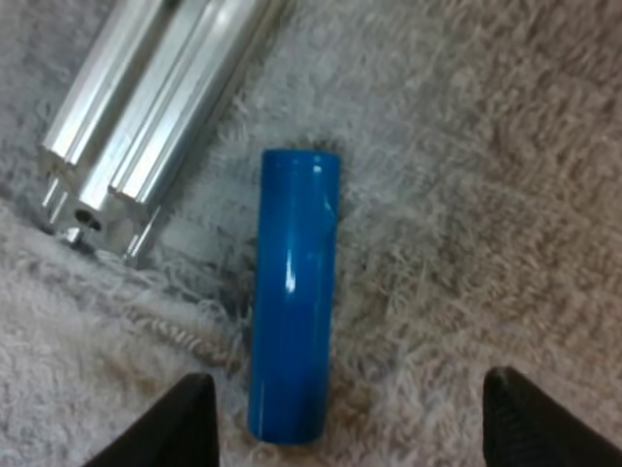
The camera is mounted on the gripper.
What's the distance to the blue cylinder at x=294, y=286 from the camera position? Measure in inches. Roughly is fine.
5 in.
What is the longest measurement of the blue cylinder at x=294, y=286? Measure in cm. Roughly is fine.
6 cm.
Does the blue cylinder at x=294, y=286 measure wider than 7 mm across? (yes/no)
Yes.
